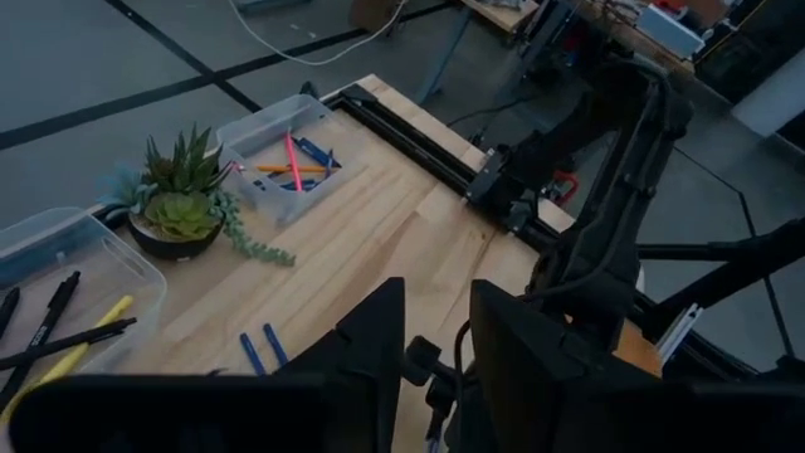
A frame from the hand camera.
[request] up or down in the cam view to aim at the blue pen at (253, 356)
[reply] down
[request] how much do we shift the wrist sideways to center the fingers on the blue pen at (253, 356)
[reply] 7.0 inches left
[request] The potted plant closer than 32 inches to the fingertips? (yes/no)
[reply] yes
